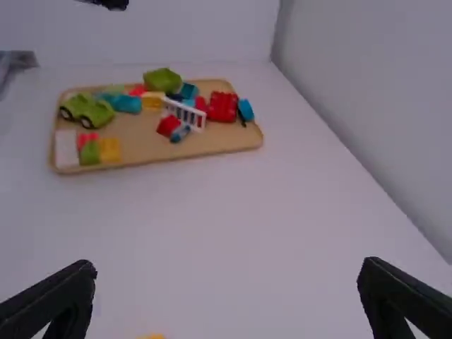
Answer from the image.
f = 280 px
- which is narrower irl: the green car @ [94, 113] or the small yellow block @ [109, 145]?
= small yellow block
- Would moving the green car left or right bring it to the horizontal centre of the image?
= right
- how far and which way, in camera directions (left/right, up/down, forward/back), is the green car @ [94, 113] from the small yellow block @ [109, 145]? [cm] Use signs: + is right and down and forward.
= (-5.1, -6.6, 5.5)
